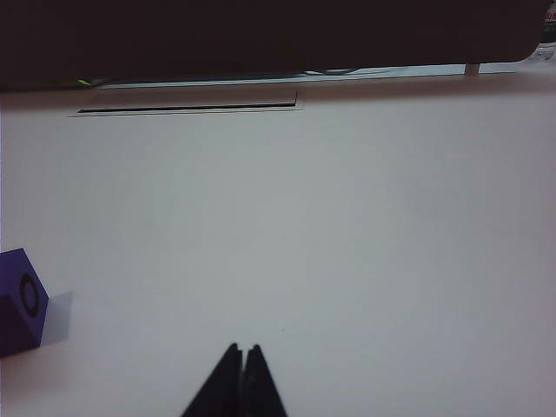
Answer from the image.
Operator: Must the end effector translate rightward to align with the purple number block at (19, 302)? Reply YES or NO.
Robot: NO.
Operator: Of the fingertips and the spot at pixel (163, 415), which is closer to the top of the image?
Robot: The fingertips.
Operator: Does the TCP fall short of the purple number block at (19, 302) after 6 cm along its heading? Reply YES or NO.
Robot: YES.
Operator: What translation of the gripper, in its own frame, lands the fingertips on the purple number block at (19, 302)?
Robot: 16.3 cm to the left, 10.3 cm down and 11.9 cm forward.
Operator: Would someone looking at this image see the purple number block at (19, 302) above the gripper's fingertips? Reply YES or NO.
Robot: YES.
